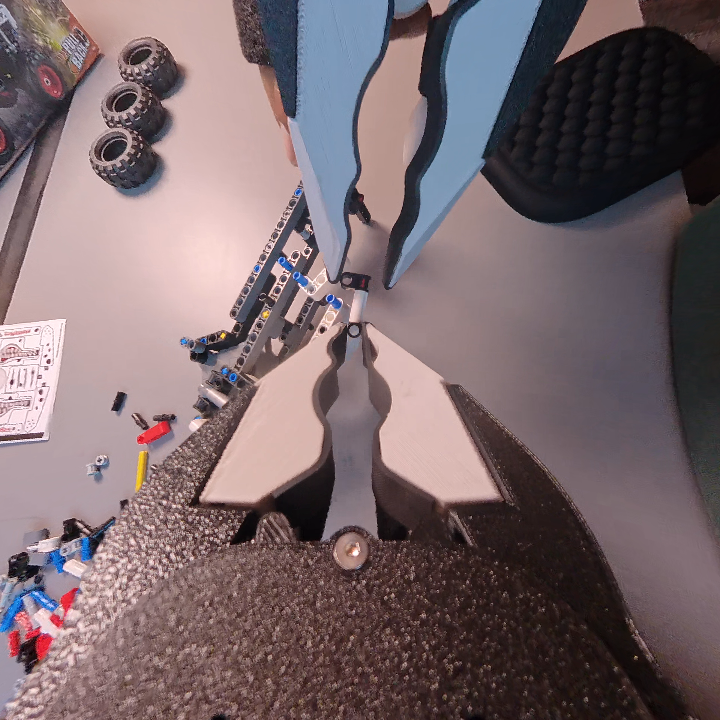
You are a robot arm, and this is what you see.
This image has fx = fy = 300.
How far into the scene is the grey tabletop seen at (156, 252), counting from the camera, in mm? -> 279 mm.
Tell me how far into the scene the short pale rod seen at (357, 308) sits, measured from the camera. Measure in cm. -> 14.8 cm.
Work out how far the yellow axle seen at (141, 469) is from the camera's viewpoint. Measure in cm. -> 22.9 cm.
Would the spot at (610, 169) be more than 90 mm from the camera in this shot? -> Yes.
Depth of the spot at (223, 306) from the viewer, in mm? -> 257 mm.
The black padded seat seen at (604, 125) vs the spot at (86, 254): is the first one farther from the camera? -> No.
